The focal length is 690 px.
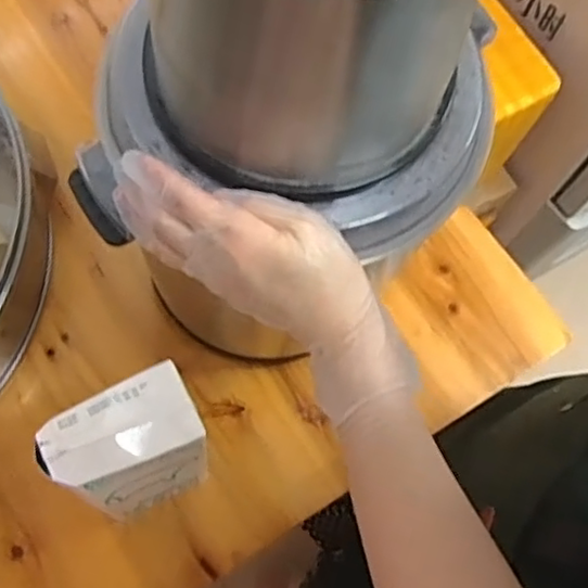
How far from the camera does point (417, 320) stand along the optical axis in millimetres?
713

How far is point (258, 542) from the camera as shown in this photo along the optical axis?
608mm

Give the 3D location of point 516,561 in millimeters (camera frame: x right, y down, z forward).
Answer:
(125, 152, 395)

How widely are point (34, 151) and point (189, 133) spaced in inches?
13.53

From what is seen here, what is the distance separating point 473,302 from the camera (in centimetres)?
72.3

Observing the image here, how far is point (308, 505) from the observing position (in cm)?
63.1

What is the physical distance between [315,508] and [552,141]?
821mm

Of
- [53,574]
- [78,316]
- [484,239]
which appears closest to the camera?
[53,574]

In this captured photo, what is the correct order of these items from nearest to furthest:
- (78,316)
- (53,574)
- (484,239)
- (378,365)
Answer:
1. (378,365)
2. (53,574)
3. (78,316)
4. (484,239)

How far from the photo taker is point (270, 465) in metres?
0.641

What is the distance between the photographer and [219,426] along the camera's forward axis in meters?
0.646

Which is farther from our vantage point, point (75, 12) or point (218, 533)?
point (75, 12)

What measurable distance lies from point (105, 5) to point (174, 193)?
0.543 m

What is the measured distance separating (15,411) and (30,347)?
0.217 feet

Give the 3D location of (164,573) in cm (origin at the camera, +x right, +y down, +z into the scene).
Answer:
(-11.7, 25.1, 59.3)

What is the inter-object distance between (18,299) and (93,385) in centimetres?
11.6

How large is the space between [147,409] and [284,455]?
23.5 cm

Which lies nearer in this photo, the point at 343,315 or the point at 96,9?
the point at 343,315

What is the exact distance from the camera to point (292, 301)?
0.381 metres

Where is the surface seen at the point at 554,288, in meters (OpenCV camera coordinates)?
(0.576, -0.007, 1.619)

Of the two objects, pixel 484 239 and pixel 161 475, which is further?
pixel 484 239

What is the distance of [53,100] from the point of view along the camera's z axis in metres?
0.784

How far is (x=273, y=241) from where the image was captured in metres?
0.374
